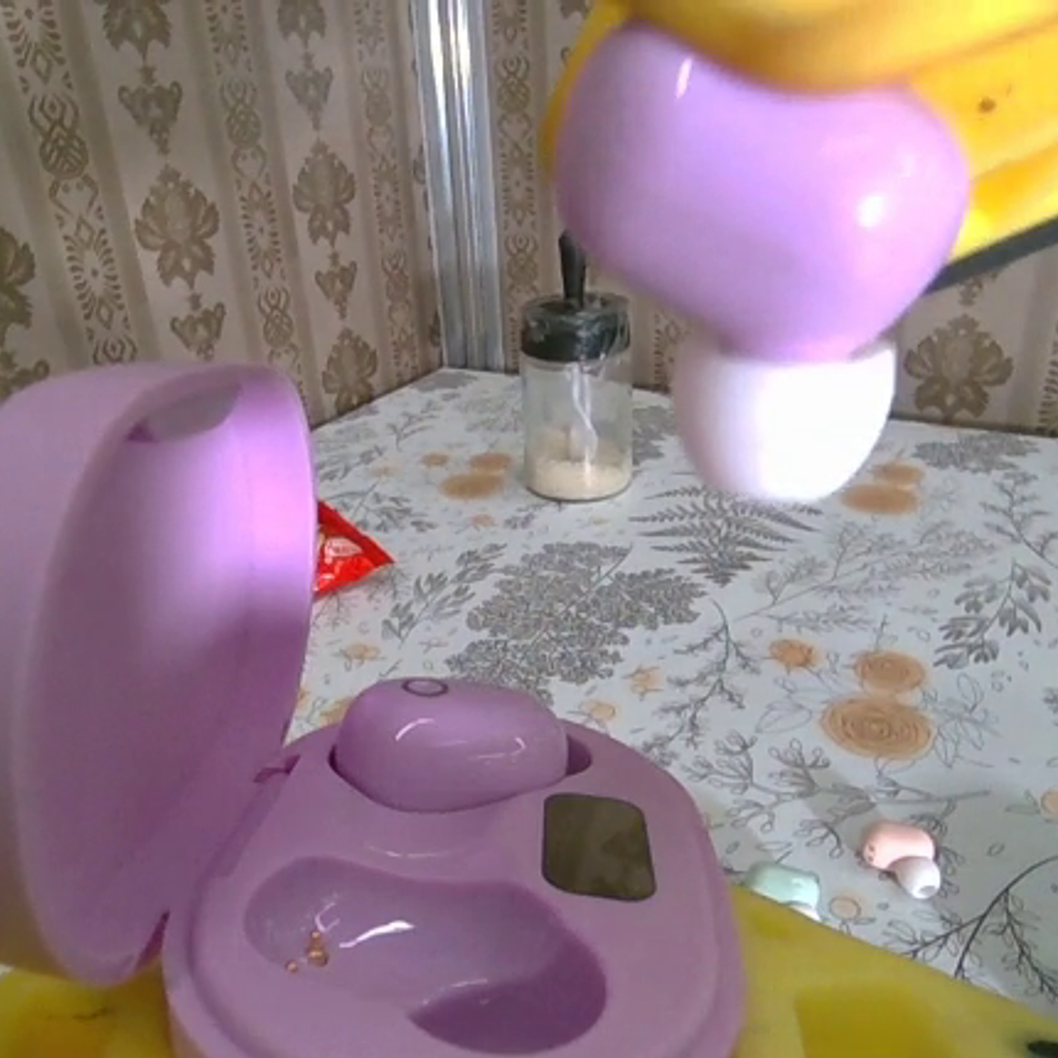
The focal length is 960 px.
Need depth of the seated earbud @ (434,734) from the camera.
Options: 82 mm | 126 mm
82 mm
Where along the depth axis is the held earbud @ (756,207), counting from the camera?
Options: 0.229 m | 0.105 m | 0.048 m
0.048 m
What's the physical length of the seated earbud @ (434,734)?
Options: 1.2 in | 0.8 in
0.8 in
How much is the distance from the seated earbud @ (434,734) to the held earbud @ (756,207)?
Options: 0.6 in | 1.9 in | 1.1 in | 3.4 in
1.9 in
